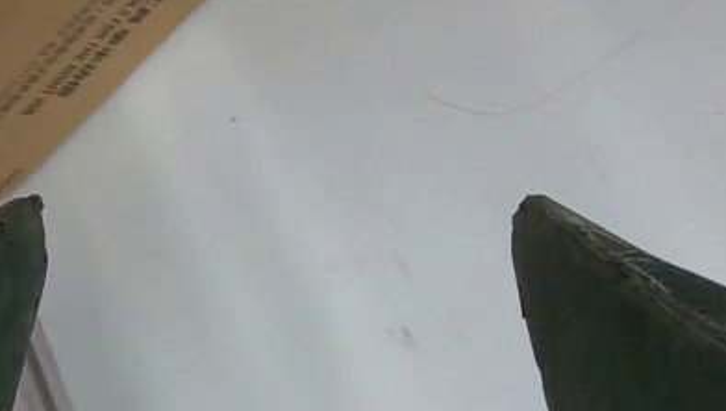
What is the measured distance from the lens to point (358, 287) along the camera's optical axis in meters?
0.364

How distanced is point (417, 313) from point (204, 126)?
13.3 centimetres

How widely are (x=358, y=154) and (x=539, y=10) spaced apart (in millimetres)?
101

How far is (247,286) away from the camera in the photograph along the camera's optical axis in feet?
1.238

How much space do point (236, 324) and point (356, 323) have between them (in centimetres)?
5.8

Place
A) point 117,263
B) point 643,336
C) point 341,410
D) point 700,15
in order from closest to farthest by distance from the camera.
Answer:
point 643,336
point 700,15
point 341,410
point 117,263

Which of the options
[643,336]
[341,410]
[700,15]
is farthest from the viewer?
[341,410]

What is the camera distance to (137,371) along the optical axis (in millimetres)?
391

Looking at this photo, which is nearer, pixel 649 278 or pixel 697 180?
pixel 649 278

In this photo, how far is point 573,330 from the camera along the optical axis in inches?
4.91

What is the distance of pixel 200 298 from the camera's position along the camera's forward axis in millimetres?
383

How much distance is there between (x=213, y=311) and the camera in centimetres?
38.2

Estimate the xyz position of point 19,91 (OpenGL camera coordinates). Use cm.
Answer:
(-14.4, 4.7, -31.8)

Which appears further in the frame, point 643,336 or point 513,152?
point 513,152

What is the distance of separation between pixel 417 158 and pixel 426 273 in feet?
0.164

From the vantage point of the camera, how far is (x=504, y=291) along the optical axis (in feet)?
1.143

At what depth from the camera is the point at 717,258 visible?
328mm

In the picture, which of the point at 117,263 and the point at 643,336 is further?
the point at 117,263

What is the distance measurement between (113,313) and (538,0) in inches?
9.85

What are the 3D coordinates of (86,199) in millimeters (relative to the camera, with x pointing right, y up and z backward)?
(-142, 3, -399)

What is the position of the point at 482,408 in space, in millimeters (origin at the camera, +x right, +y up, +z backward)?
(48, -84, -351)

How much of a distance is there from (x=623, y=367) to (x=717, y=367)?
0.074 feet

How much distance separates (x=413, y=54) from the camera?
0.357 meters
